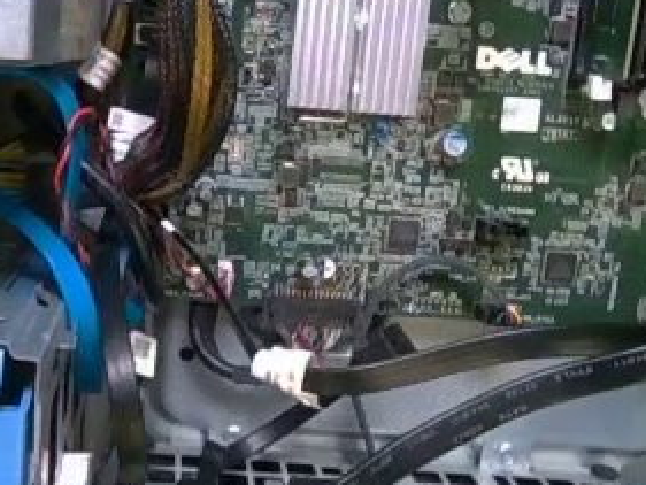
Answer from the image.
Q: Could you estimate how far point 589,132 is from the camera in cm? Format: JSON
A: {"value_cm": 32.9}
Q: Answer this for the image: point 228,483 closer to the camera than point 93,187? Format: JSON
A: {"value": false}
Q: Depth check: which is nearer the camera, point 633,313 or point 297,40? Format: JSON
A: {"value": "point 297,40"}
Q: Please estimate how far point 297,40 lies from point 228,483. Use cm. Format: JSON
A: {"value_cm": 15.7}
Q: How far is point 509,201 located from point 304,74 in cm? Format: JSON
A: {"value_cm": 8.6}
